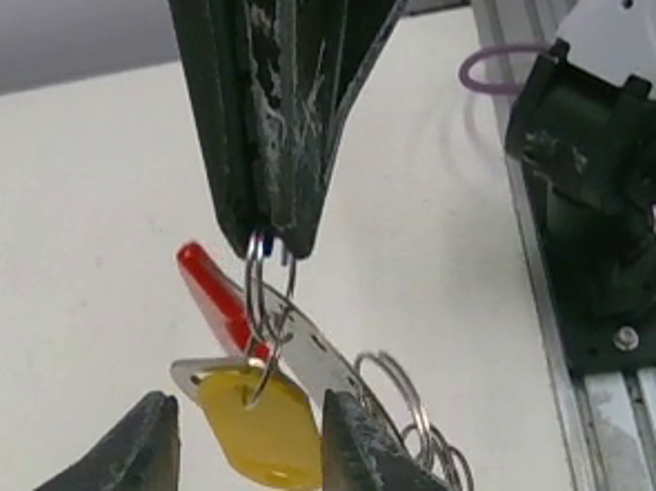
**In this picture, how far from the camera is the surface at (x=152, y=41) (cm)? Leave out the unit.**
79.2

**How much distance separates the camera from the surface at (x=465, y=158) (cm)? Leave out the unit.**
64.1

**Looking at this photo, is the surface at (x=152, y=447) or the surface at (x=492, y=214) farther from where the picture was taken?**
surface at (x=492, y=214)

